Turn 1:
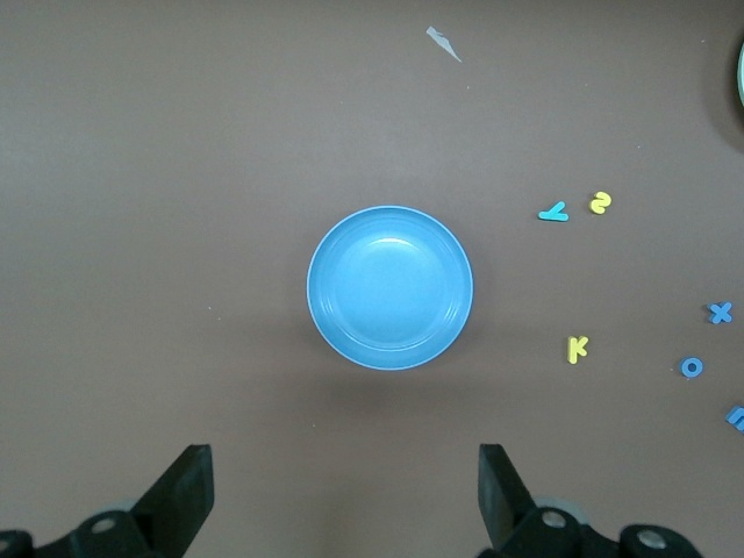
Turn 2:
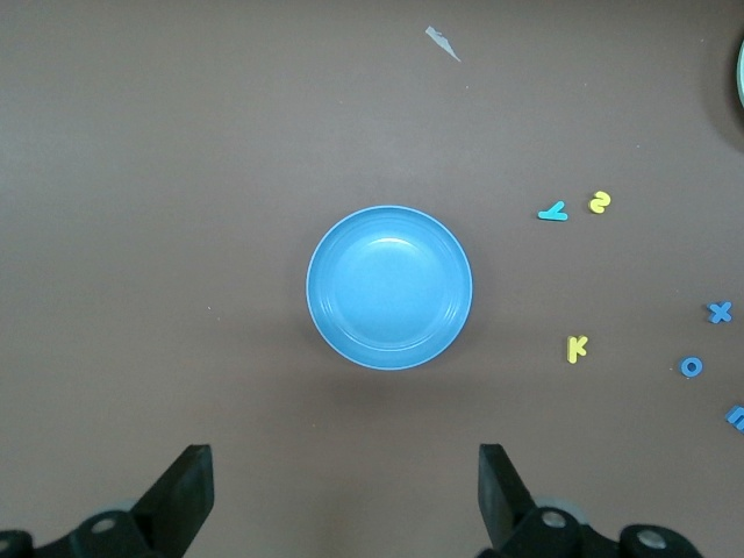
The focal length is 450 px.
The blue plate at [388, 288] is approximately 19.8 cm in width.
